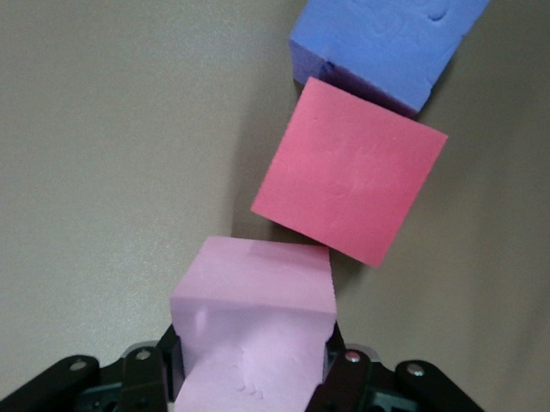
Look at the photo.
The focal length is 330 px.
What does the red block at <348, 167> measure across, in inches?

2.3in.

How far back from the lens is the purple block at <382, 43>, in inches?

5.0in.

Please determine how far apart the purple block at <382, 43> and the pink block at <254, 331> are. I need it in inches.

4.8in.

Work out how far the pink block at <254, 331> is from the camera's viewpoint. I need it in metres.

0.132m.

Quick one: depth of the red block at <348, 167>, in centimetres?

13.5cm.

